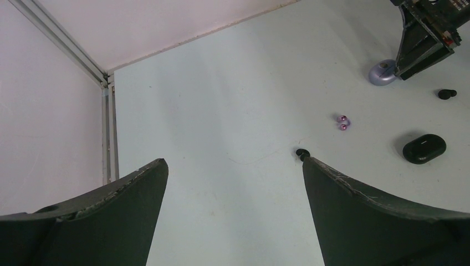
* **the lilac earbud located at column 343, row 120 along-axis offset from the gripper tips:** 22.8 cm.
* **the lilac earbud located at column 343, row 120 L-R distance from jaws:** Right by 20.4 cm.
